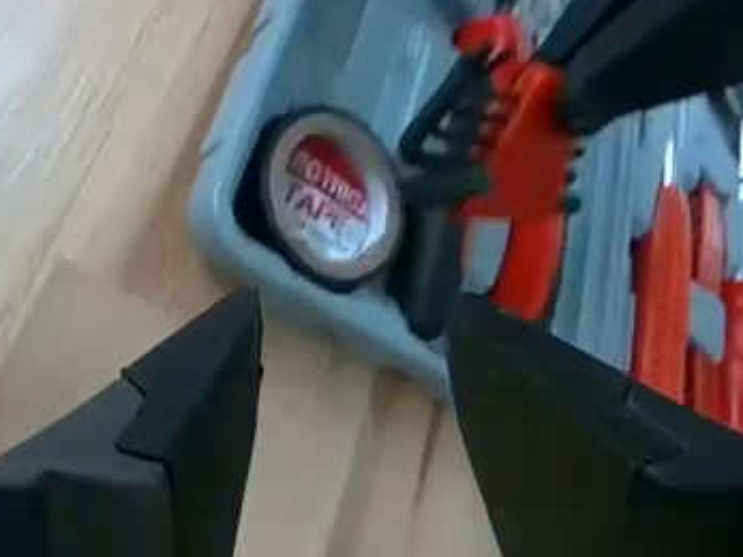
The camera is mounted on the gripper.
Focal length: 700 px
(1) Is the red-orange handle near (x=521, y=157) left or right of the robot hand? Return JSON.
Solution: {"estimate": "right"}
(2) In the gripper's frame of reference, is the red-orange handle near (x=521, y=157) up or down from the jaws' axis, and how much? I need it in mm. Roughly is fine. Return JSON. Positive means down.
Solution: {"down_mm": -13}
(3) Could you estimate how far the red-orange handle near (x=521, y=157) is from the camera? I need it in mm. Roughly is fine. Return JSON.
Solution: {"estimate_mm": 146}
